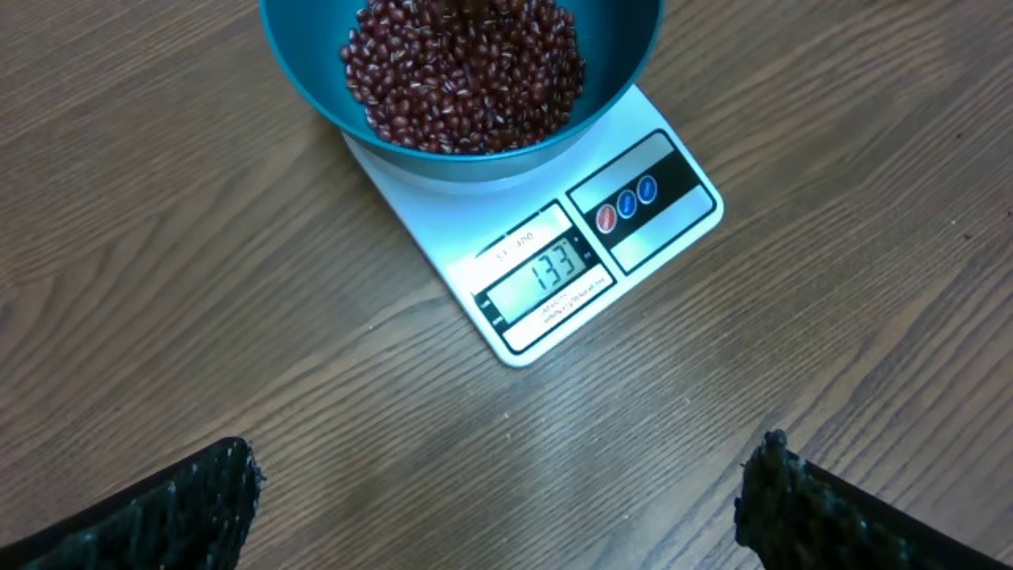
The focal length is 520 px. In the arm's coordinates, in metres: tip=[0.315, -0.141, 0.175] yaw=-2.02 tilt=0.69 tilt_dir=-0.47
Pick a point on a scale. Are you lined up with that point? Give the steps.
Scale: pixel (545, 260)
Going straight down, the gripper lands at: (501, 430)
Gap right in the image ~ 0.022 m
Gap up in the image ~ 0.087 m
Image right, in the arm's axes = (cos(yaw), sin(yaw)) = (cos(-2.02), sin(-2.02)) = (-0.434, -0.901)
Image up, in the arm's axes = (-sin(yaw), cos(yaw)) = (0.901, -0.434)
Move = gap right * image right + gap up * image up = 0.022 * (-0.434, -0.901) + 0.087 * (0.901, -0.434) = (0.069, -0.058) m
Goal = tip + move = (0.315, -0.141) + (0.069, -0.058) = (0.384, -0.199) m
Length of the move = sqrt(0.069**2 + (-0.058)**2) = 0.090 m
Lined up (within 0.02 m)? 0.090 >= 0.02, so no
